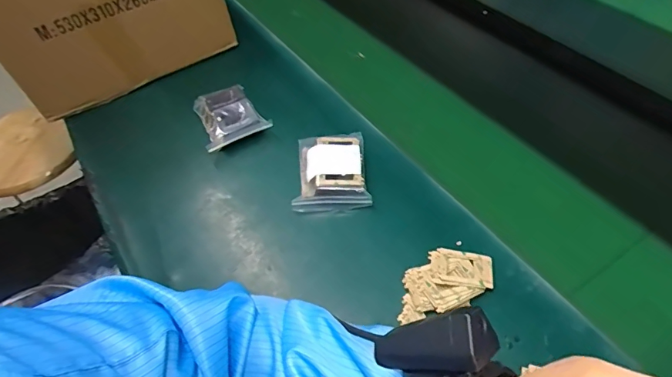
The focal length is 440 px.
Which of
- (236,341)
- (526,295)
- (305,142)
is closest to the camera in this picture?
(236,341)

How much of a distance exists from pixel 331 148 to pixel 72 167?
0.79m

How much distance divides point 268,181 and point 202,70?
28.7cm

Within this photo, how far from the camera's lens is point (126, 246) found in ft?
1.69

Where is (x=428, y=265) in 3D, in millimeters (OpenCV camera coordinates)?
(94, 79, 447)

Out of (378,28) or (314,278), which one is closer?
(314,278)

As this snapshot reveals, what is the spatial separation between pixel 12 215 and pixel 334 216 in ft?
2.03

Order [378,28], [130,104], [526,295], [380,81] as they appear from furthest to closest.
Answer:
[378,28], [380,81], [130,104], [526,295]

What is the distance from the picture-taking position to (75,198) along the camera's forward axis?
791 mm

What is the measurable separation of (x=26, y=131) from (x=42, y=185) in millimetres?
155

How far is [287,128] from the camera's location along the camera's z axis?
1.907ft

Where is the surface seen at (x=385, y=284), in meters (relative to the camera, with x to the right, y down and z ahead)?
(0.050, 0.097, 0.443)

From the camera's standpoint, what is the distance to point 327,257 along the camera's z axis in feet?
1.56

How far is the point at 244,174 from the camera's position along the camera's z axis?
0.55 m

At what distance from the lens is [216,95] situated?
62.1 cm

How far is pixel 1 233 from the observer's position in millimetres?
764

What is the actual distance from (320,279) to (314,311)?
126mm

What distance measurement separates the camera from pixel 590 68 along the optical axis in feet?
2.14

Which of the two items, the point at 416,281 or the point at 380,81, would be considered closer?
the point at 416,281

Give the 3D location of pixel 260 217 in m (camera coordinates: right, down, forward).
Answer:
(-0.088, 0.034, 0.510)

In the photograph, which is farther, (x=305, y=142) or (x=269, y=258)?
(x=305, y=142)

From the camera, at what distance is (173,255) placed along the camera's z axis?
505mm

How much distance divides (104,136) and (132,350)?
0.47m
